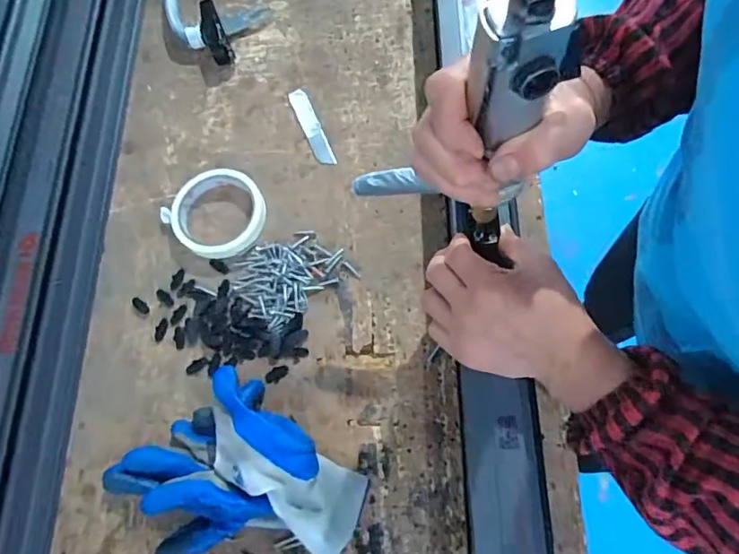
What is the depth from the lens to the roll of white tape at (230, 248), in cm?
52.9
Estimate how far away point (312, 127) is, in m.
0.57
